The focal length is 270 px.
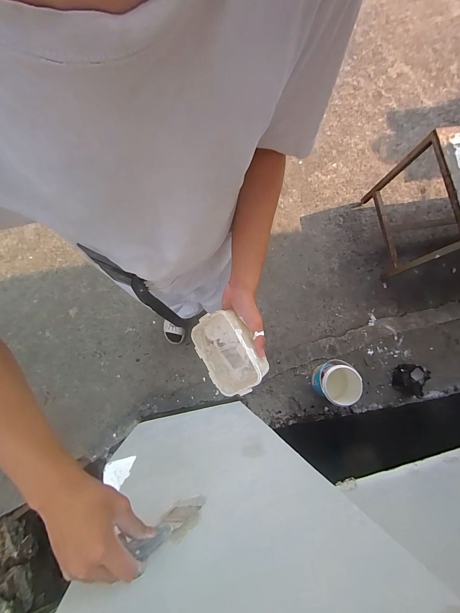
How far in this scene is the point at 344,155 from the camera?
1683 mm

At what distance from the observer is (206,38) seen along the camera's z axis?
162mm

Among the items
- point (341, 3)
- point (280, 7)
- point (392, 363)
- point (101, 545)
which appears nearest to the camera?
point (280, 7)

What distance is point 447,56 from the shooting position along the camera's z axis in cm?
178.9

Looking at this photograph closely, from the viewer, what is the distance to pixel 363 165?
1.653 m

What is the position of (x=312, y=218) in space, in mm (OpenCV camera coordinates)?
(503, -538, 1613)

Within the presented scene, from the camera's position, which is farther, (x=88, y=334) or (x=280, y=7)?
(x=88, y=334)

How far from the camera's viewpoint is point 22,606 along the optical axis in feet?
4.656

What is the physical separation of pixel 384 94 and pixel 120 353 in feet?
7.553

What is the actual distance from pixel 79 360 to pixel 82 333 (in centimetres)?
15.0

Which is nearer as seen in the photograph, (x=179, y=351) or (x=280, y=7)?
(x=280, y=7)

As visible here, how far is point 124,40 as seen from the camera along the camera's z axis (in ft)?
0.465

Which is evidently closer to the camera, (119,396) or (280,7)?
(280,7)

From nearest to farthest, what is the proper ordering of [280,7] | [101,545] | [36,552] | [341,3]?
[280,7]
[341,3]
[101,545]
[36,552]

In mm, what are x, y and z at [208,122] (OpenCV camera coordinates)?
(-16, -142, 204)

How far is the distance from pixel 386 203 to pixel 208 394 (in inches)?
61.21

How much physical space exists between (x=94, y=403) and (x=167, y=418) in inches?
19.51

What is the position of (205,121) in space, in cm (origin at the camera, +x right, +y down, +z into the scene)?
(-1.9, -14.1, 20.2)

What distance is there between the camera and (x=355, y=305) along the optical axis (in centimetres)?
152.5

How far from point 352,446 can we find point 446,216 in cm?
142.9

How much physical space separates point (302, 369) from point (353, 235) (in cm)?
86.6

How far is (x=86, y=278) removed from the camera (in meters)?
1.492

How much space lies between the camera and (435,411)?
4.340 feet
